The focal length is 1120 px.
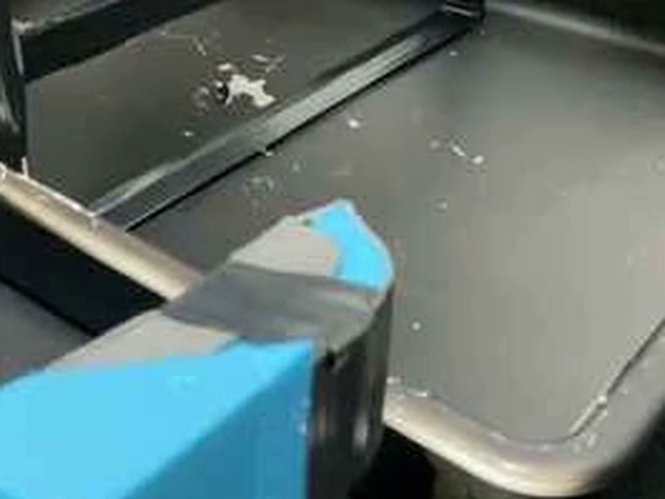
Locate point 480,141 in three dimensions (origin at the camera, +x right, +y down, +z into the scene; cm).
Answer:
(4.9, -3.7, 38.2)

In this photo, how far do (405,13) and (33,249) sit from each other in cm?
24.1

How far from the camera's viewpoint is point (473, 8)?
1.510ft

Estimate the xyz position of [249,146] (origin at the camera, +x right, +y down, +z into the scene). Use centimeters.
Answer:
(-2.7, -3.3, 36.4)

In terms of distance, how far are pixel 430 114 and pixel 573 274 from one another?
95mm

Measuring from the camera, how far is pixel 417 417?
8.48 inches

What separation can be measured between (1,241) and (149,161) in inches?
3.36

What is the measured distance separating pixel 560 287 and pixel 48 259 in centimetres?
14.0

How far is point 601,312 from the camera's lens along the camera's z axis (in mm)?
313

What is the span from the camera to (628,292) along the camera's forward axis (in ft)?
1.052

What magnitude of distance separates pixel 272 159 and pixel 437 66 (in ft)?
0.310

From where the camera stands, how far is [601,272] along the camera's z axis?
327 millimetres

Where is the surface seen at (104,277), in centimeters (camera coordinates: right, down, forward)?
(-5.3, 0.7, 26.0)

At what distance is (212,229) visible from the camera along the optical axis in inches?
13.09

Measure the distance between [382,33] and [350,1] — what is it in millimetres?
36

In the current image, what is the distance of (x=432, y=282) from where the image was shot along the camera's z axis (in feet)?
1.047

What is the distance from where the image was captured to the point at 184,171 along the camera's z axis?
346mm

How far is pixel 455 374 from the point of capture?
29.0cm
